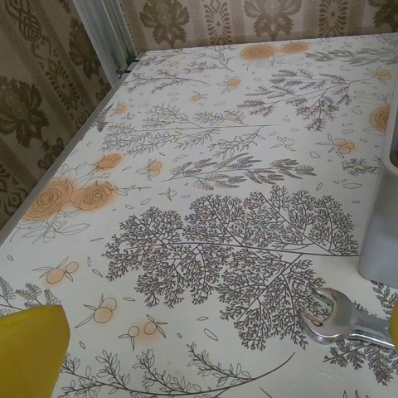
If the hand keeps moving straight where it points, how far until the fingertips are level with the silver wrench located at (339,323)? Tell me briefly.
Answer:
Approx. 4.2 cm.
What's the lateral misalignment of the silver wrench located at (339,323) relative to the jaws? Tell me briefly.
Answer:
Roughly 5.4 cm to the right.
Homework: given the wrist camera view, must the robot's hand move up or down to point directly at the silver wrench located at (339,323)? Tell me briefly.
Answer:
Direction: down.
